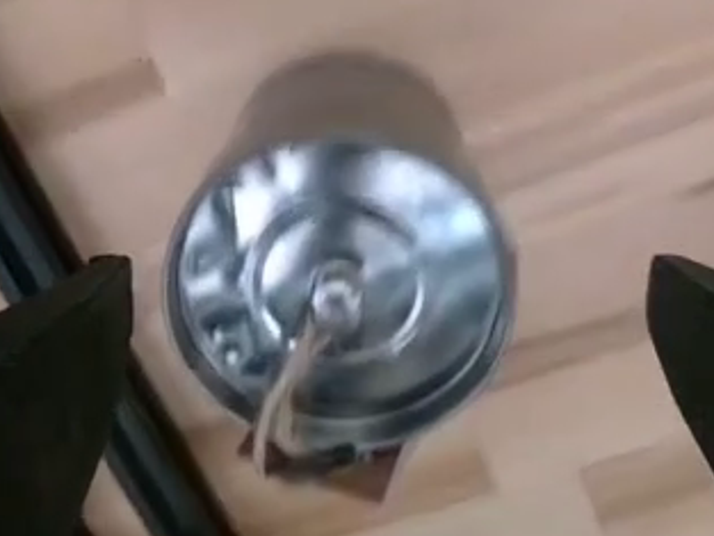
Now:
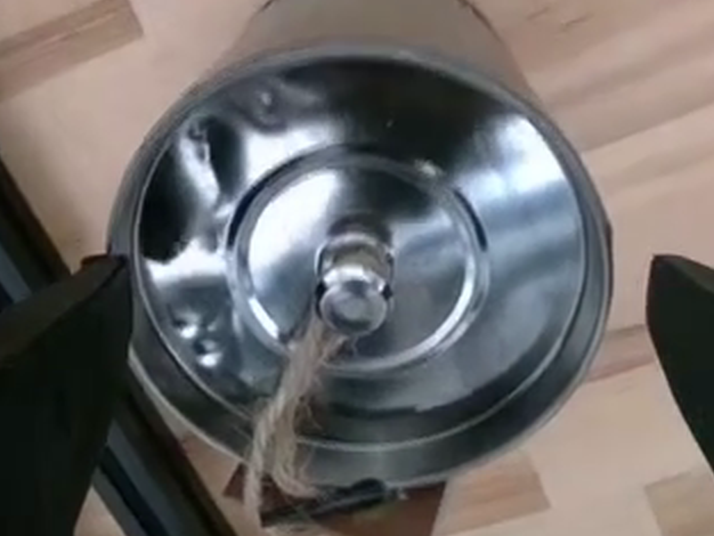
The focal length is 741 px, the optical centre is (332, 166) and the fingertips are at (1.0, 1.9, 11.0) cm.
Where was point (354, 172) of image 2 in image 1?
[336, 218]
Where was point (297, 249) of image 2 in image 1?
[295, 275]
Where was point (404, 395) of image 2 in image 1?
[373, 381]
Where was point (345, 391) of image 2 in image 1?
[330, 377]
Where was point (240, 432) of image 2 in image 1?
[253, 407]
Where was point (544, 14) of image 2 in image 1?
[482, 84]
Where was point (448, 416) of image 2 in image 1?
[404, 397]
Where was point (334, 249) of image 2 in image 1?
[323, 274]
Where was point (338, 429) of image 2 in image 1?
[325, 407]
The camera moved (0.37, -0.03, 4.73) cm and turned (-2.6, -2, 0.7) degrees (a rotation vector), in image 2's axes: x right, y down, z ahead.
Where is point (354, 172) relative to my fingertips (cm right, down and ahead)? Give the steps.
In image 1: (336, 218)
Lens distortion: too large to triangulate
Depth ≈ 10.6 cm
Right of the camera = (x - centre x) × depth / focal length = (354 - 332) × 10.6 / 741 = 0.3 cm
Down from the camera = (y - centre y) × depth / focal length = (172 - 166) × 10.6 / 741 = 0.1 cm
Offset = (right, down, depth) - fingertips = (0.3, 0.1, 10.6) - (1.0, 1.9, 11.0) = (-0.7, -1.8, -0.4) cm
Would closing now pinch that exact spot? no
